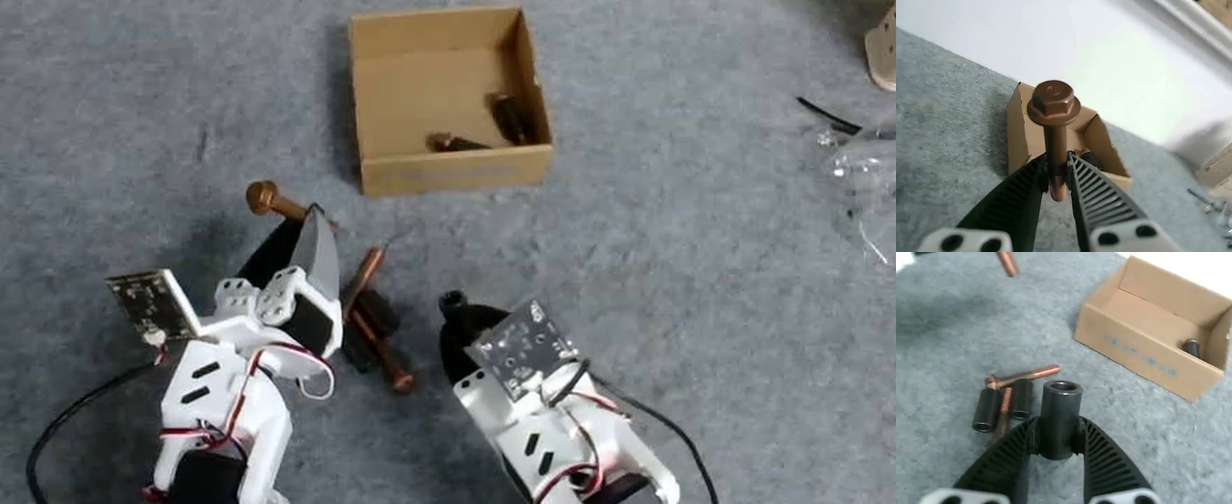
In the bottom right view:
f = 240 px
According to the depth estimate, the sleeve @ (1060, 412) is 11.0 cm from the camera.
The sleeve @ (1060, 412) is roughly 1.7 cm across.
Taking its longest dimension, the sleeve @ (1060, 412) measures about 4.0 cm.
